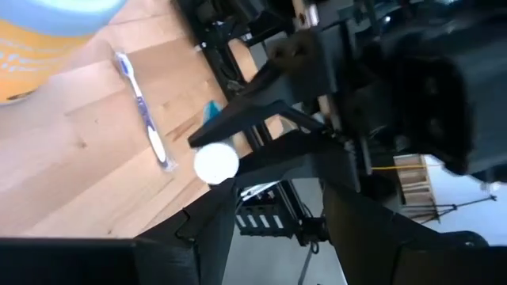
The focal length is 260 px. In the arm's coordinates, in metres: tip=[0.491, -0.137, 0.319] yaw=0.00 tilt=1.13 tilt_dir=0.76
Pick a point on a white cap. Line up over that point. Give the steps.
White cap: pixel (215, 159)
Where the gripper would land: (23, 214)
Gap right in the picture ~ -0.005 m (measured in the arm's xy plane; from this camera angle, the point appears right of the landing spot)
Gap up in the picture ~ 0.017 m
Picture right, in the arm's axes = (cos(yaw), sin(yaw)) = (cos(0.00), sin(0.00)) = (1.000, 0.000)
Picture up, in the arm's axes = (-sin(yaw), cos(yaw)) = (0.000, 1.000)
Move = gap right * picture right + gap up * picture up = -0.005 * (1.000, 0.000) + 0.017 * (0.000, 1.000) = (-0.005, 0.017) m
Target = tip + move = (0.491, -0.137) + (-0.005, 0.017) = (0.486, -0.120) m
Length of the move = sqrt((-0.005)**2 + 0.017**2) = 0.018 m
Lined up to begin with (within 0.02 m)? 0.018 < 0.02, so yes
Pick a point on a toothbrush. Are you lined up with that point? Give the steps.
Toothbrush: pixel (166, 161)
Where the gripper would land: (23, 214)
Gap right in the picture ~ 0.165 m
Gap up in the picture ~ 0.093 m
Picture right, in the arm's axes = (cos(yaw), sin(yaw)) = (cos(0.00), sin(0.00)) = (1.000, 0.000)
Picture up, in the arm's axes = (-sin(yaw), cos(yaw)) = (0.000, 1.000)
Move = gap right * picture right + gap up * picture up = 0.165 * (1.000, 0.000) + 0.093 * (0.000, 1.000) = (0.165, 0.093) m
Target = tip + move = (0.491, -0.137) + (0.165, 0.093) = (0.656, -0.044) m
Length of the move = sqrt(0.165**2 + 0.093**2) = 0.189 m
Lined up (within 0.02 m)? 0.189 >= 0.02, so no
